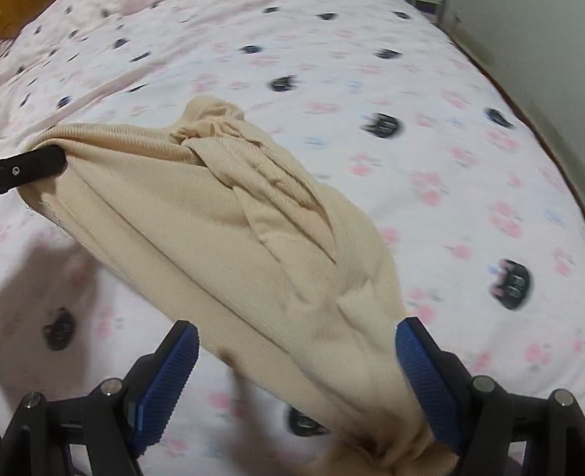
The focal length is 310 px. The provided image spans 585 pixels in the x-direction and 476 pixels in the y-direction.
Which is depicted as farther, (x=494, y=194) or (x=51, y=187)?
(x=494, y=194)

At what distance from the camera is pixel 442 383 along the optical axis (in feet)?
0.238

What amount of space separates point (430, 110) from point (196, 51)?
1.032 ft

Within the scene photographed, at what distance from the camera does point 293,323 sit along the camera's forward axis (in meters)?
0.148

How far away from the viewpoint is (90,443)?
0.155 feet

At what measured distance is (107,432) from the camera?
0.052 m

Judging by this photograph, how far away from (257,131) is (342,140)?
6.5cm

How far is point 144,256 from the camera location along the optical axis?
16.7cm

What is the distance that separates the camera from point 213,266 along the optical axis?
0.531 ft

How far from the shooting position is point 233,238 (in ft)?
0.560

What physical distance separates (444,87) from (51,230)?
39.4 cm

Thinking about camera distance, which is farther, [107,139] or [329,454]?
[107,139]

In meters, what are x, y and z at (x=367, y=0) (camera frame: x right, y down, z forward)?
(0.136, -0.437, 0.435)

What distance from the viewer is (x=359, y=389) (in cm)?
12.7

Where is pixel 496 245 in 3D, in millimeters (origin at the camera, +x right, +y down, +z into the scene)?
(130, 4, 167)

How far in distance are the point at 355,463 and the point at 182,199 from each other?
170 mm

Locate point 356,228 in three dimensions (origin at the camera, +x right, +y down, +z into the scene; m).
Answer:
(0.035, -0.005, 0.167)

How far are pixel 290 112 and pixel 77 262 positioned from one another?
21.3 cm

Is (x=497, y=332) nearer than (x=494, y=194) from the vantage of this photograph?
Yes

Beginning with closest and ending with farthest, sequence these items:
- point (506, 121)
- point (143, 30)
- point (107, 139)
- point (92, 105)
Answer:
point (107, 139) → point (506, 121) → point (92, 105) → point (143, 30)

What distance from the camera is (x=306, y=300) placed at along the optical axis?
0.497 feet

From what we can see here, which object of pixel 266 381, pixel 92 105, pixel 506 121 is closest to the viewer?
pixel 266 381

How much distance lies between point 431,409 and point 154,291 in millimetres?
151
